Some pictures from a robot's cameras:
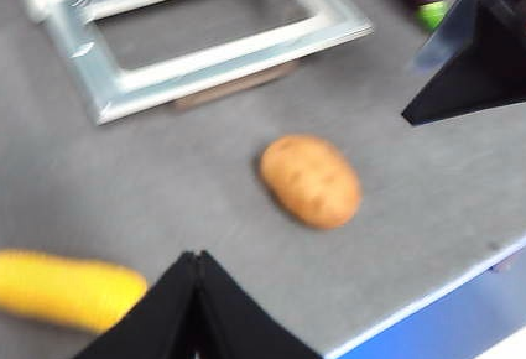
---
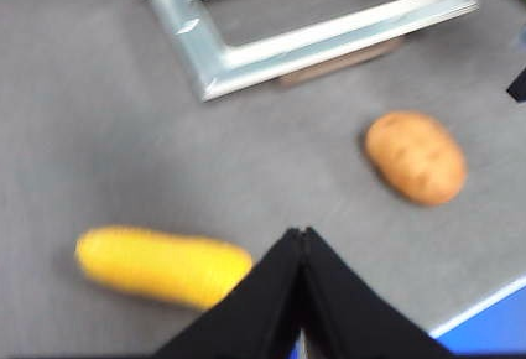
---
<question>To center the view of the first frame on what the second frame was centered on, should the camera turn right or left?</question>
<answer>Left.</answer>
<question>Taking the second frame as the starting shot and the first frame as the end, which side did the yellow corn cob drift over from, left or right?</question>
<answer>Right.</answer>
